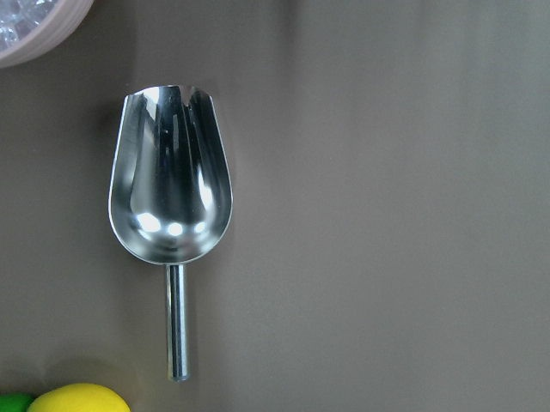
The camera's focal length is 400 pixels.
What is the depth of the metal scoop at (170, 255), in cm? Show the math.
Actual size ≈ 24.0 cm
Edges: (170, 86), (170, 378)
Apparent size = 378 - 86 = 292 px
Depth = focal length × actual size / apparent size = 400 × 24.0 / 292 = 32.9 cm
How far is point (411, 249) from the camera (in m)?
0.371
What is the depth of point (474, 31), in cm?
34.3
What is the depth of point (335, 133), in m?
0.352
